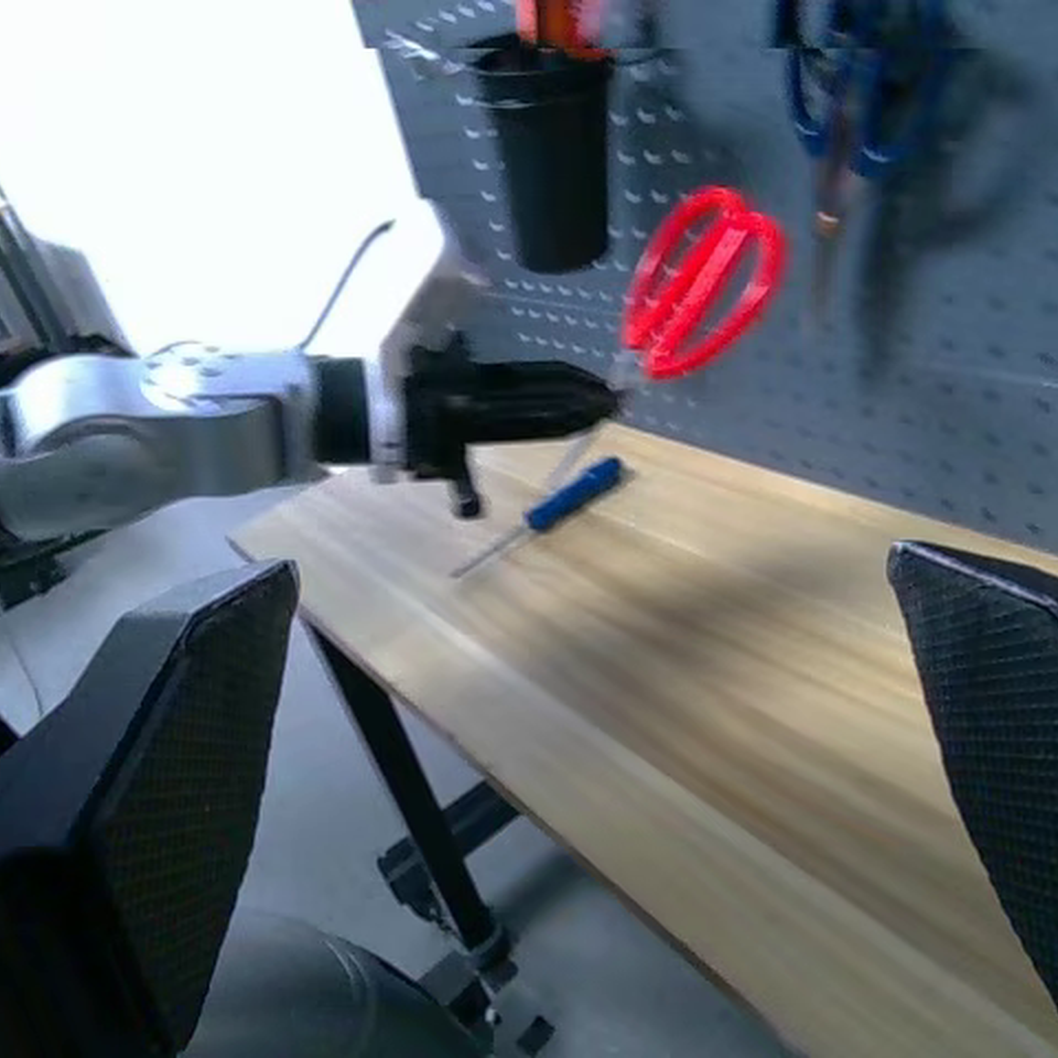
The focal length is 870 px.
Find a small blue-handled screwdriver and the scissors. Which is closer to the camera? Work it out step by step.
Small blue-handled screwdriver: at (600, 479), depth ≈ 62.5 cm
Scissors: at (878, 67), depth ≈ 37.1 cm
Comparison: 37.1 < 62.5
Closer: scissors
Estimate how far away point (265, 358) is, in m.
0.378
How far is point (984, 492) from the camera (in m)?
0.468
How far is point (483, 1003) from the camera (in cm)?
95.4
